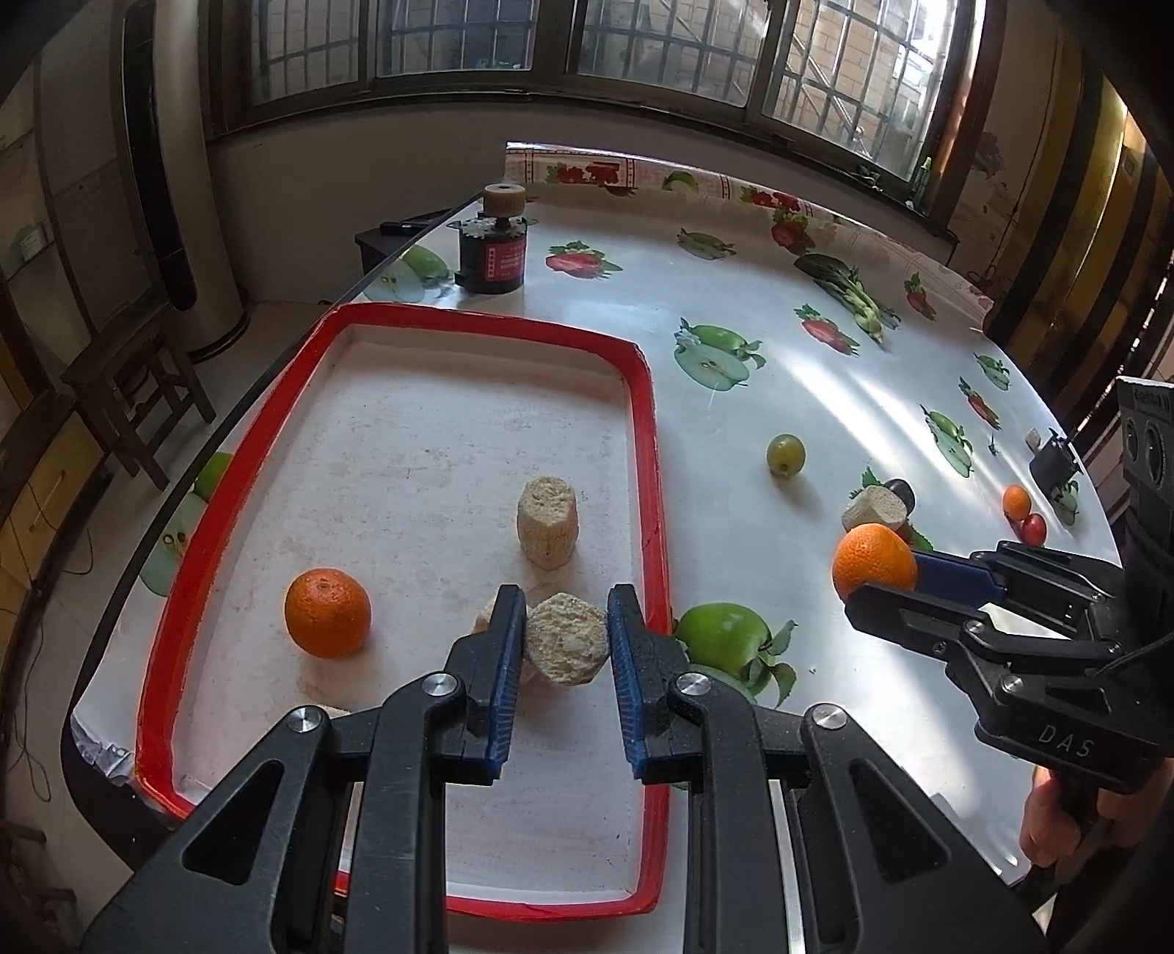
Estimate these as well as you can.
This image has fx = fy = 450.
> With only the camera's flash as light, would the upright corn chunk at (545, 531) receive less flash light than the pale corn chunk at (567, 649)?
Yes.
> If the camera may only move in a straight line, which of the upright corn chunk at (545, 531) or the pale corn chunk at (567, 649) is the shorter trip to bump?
The pale corn chunk.
